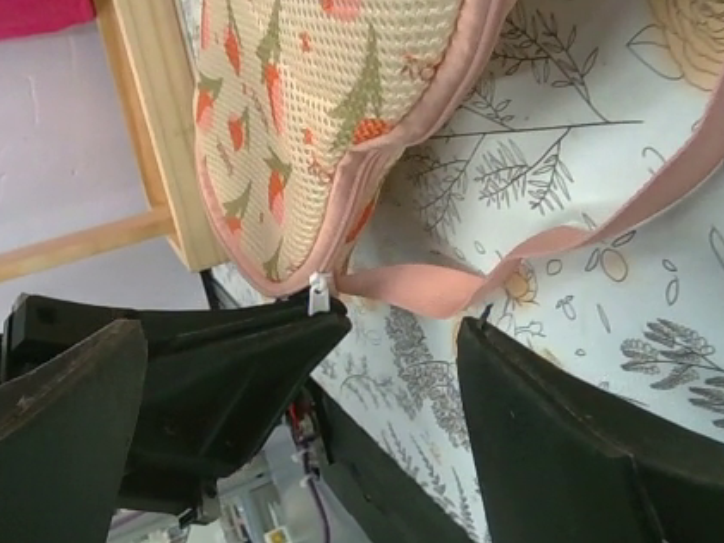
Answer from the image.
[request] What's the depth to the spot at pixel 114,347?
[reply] 12.2 centimeters
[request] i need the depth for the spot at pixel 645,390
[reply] 19.2 centimeters
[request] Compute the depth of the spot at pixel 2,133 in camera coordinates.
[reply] 75.7 centimeters
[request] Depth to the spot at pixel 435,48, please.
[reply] 14.5 centimeters
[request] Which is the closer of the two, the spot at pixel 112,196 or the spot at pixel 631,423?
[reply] the spot at pixel 631,423
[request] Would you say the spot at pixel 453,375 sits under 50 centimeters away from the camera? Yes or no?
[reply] yes
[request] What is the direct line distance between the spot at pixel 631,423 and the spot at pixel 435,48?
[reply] 8.8 centimeters
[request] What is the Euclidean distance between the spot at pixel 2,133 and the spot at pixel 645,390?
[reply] 78.0 centimeters
